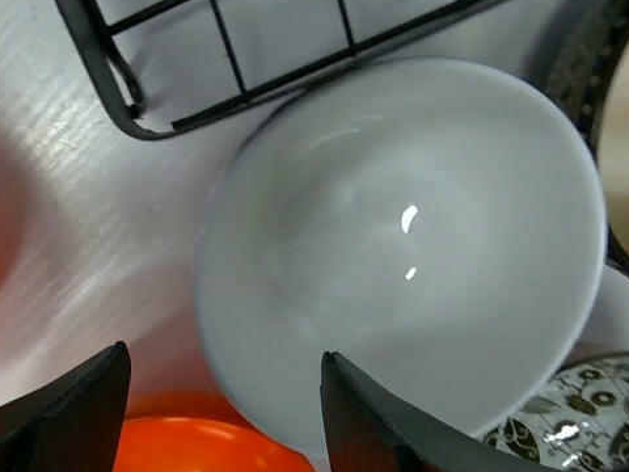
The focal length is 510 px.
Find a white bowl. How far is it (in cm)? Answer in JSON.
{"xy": [408, 224], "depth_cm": 20.2}
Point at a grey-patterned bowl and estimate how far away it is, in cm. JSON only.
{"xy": [596, 417], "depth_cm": 22.9}
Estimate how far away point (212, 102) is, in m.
0.177
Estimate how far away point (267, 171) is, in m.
0.139
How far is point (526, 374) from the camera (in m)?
0.163
